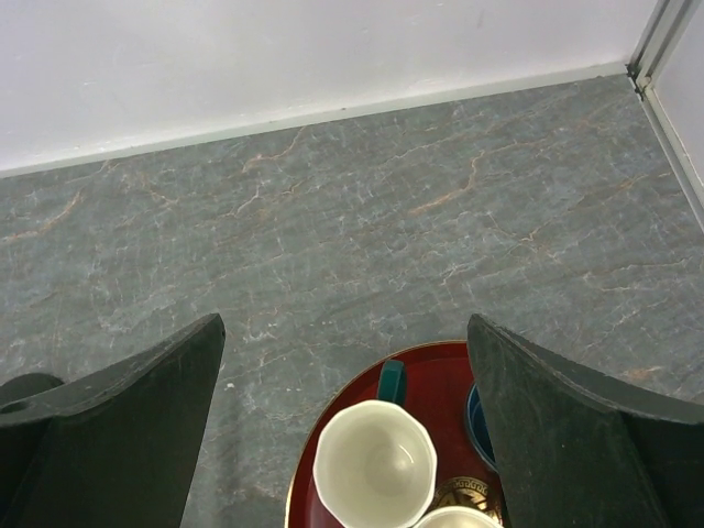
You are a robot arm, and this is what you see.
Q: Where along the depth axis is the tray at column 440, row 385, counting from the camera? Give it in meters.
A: 0.404m
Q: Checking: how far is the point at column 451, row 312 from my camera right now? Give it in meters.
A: 0.442m
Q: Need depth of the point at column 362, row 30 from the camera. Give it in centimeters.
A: 51.3cm
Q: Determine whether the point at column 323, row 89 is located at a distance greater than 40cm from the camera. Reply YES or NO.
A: YES
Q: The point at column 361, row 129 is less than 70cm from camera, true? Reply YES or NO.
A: YES
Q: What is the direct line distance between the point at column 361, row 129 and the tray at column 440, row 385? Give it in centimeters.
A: 34.9cm
